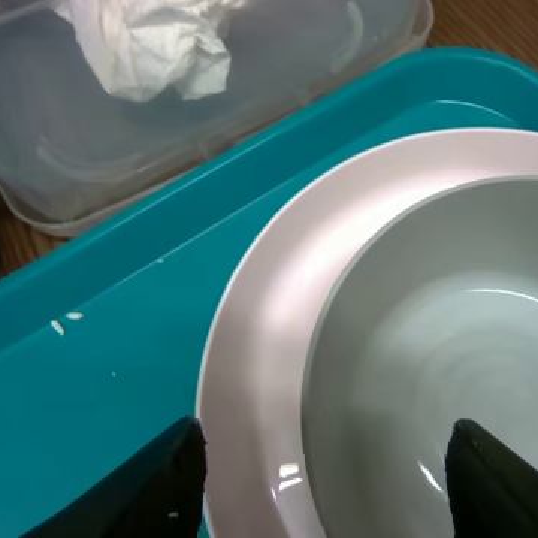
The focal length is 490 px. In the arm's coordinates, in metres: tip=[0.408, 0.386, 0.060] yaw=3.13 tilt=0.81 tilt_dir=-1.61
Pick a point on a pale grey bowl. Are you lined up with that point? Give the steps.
Pale grey bowl: at (507, 344)
Where the gripper would land, going straight down: (319, 449)
Offset right in the image ≈ 0.063 m
Offset up in the image ≈ 0.034 m
Image right, in the arm's axes = (cos(yaw), sin(yaw)) = (cos(3.13), sin(3.13)) = (-1.000, 0.012)
Image up, in the arm's axes = (-sin(yaw), cos(yaw)) = (-0.012, -1.000)
Move = offset right × image right + offset up × image up = 0.063 × (-1.000, 0.012) + 0.034 × (-0.012, -1.000) = (-0.063, -0.033) m
Goal = tip + move = (0.408, 0.386) + (-0.063, -0.033) = (0.345, 0.353) m
Length of the move = √((-0.063)² + (-0.033)²) = 0.071 m
Lined up (within 0.02 m)? 0.071 ≥ 0.02, so no
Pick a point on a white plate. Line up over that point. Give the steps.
White plate: at (262, 344)
Where the gripper would land, going straight down: (319, 449)
Offset right in the image ≈ -0.018 m
Offset up in the image ≈ 0.032 m
Image right, in the arm's axes = (cos(yaw), sin(yaw)) = (cos(3.13), sin(3.13)) = (-1.000, 0.012)
Image up, in the arm's axes = (-sin(yaw), cos(yaw)) = (-0.012, -1.000)
Move = offset right × image right + offset up × image up = -0.018 × (-1.000, 0.012) + 0.032 × (-0.012, -1.000) = (0.018, -0.032) m
Goal = tip + move = (0.408, 0.386) + (0.018, -0.032) = (0.426, 0.354) m
Length of the move = √(0.018² + (-0.032)²) = 0.037 m
Lined up to begin with (within 0.02 m)? 0.037 ≥ 0.02, so no
